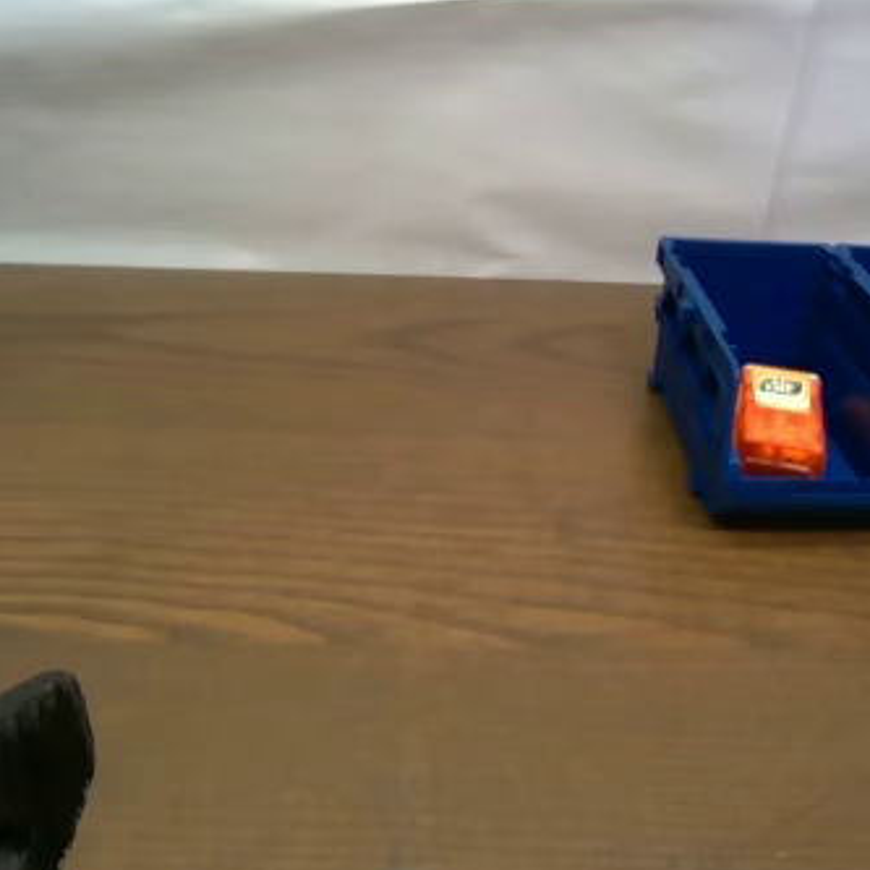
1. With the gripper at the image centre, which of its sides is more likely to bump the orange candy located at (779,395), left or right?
Right.
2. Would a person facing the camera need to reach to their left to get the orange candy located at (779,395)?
Yes.
